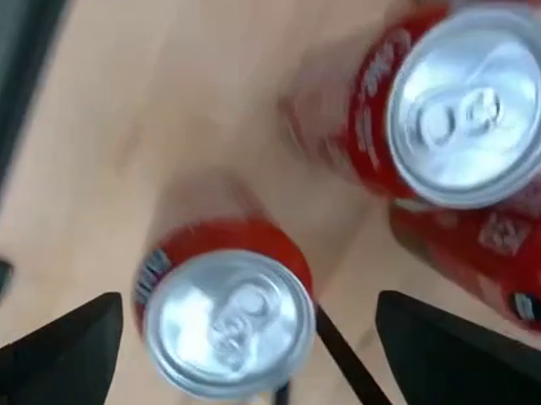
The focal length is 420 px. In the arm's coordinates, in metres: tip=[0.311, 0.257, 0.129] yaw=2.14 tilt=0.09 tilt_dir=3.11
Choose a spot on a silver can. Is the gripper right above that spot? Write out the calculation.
Silver can: pixel (231, 314)
Where the gripper would land: (247, 281)
Gap right in the picture ≈ -0.005 m
Gap up in the picture ≈ -0.011 m
Picture right, in the arm's axes = (cos(yaw), sin(yaw)) = (cos(2.14), sin(2.14)) = (-0.539, 0.842)
Picture up, in the arm's axes = (-sin(yaw), cos(yaw)) = (-0.842, -0.539)
Move = gap right × picture right + gap up × picture up = -0.005 × (-0.539, 0.842) + (-0.011) × (-0.842, -0.539) = (0.012, 0.002) m
Target = tip + move = (0.311, 0.257) + (0.012, 0.002) = (0.323, 0.259) m
Length of the move = √(0.012² + 0.002²) = 0.012 m
Lined up (within 0.02 m)? 0.012 < 0.02, so yes
